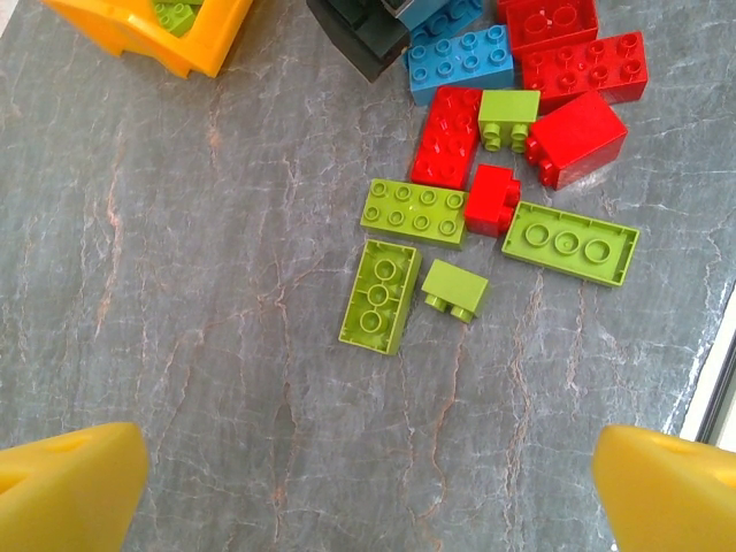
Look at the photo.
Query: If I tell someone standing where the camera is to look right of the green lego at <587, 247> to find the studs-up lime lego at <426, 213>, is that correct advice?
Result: No
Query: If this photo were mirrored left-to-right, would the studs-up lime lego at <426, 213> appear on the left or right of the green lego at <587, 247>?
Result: Right
